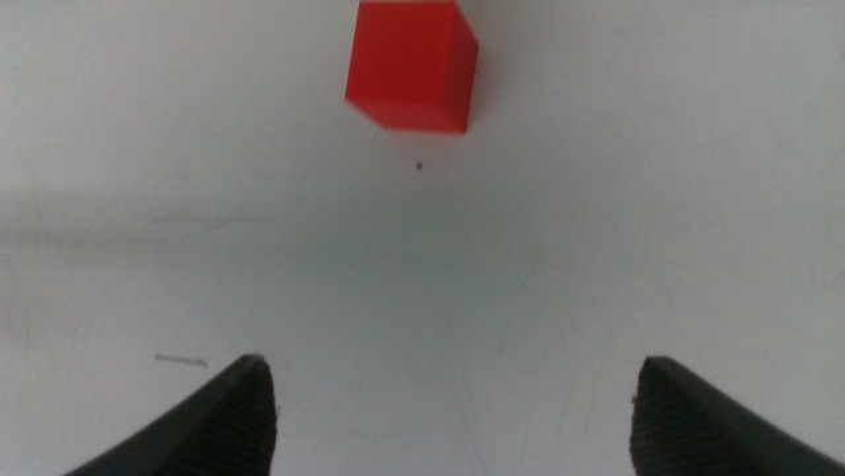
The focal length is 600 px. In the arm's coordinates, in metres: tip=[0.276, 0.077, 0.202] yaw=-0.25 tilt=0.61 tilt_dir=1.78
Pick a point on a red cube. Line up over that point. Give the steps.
Red cube: at (415, 46)
Going straight down, the gripper lands at: (549, 373)
Offset right in the picture ~ -0.051 m
Offset up in the picture ~ 0.154 m
Picture right, in the arm's axes = (cos(yaw), sin(yaw)) = (cos(-0.25), sin(-0.25)) = (0.969, -0.247)
Picture up, in the arm's axes = (-sin(yaw), cos(yaw)) = (0.247, 0.969)
Move = offset right * picture right + offset up * picture up = -0.051 * (0.969, -0.247) + 0.154 * (0.247, 0.969) = (-0.011, 0.162) m
Goal = tip + move = (0.276, 0.077) + (-0.011, 0.162) = (0.265, 0.239) m
Distance to move = sqrt((-0.011)**2 + 0.162**2) = 0.162 m
Lined up already (within 0.02 m)? 0.162 >= 0.02, so no
